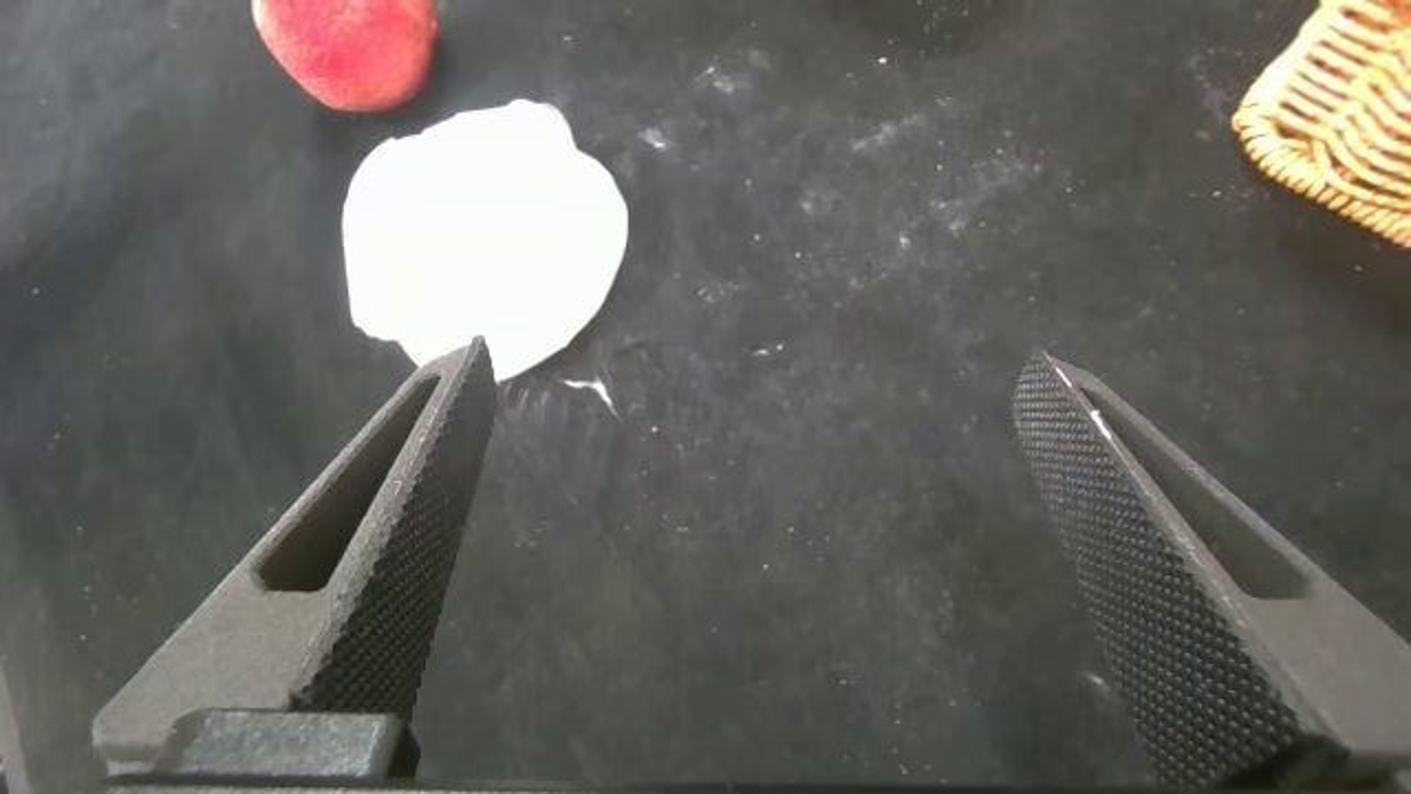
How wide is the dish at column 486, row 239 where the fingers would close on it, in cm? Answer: 10.8 centimeters
